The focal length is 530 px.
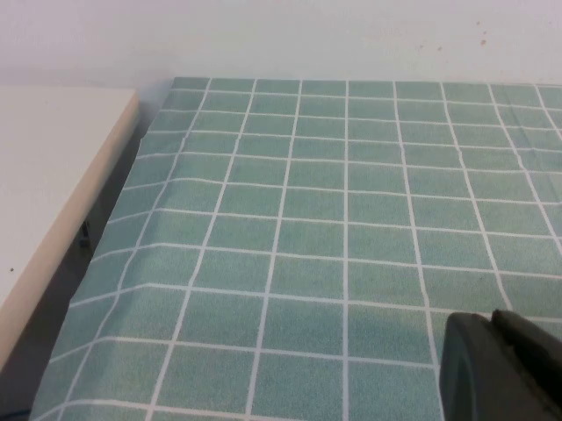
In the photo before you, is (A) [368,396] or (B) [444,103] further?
(B) [444,103]

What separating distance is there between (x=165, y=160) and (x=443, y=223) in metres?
0.23

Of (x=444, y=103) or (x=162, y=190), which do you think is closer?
(x=162, y=190)

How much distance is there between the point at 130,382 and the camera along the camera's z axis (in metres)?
0.28

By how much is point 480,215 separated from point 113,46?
410 millimetres

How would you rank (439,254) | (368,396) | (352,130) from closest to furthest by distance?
(368,396) → (439,254) → (352,130)

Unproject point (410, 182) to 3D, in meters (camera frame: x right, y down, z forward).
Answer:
(0.102, -0.026, 0.430)

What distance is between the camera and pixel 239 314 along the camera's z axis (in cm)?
31.8

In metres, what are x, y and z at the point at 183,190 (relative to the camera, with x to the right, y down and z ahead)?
(-0.079, -0.019, 0.419)

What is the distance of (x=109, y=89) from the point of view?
1.808 feet

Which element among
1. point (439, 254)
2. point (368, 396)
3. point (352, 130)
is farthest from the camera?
point (352, 130)

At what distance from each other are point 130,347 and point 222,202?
0.14 metres

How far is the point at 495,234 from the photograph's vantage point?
14.96 inches

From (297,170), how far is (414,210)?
10.2 cm

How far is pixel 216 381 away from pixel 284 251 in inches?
4.27

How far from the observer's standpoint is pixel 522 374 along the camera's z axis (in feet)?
0.29

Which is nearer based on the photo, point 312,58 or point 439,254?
point 439,254

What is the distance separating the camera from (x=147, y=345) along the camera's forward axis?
300mm

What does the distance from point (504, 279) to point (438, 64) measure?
29.9 cm

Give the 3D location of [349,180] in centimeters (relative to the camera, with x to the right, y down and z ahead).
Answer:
(5.3, -2.8, 43.2)

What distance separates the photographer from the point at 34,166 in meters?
0.44

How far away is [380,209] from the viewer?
402 millimetres

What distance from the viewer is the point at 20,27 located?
1.839 ft
